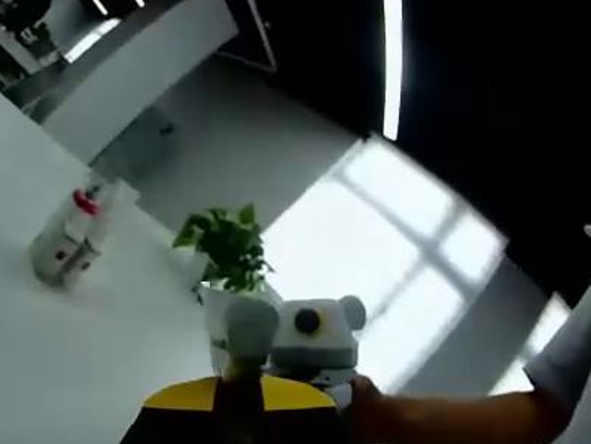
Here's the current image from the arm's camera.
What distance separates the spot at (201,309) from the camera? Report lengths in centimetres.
98.8 centimetres
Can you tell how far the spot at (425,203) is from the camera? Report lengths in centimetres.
263.3 centimetres
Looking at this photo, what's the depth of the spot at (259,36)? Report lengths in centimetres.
289.8 centimetres
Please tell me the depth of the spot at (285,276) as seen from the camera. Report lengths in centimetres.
254.8 centimetres
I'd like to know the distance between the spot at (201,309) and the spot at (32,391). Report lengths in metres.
0.815 metres
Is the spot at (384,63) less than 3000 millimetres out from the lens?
yes
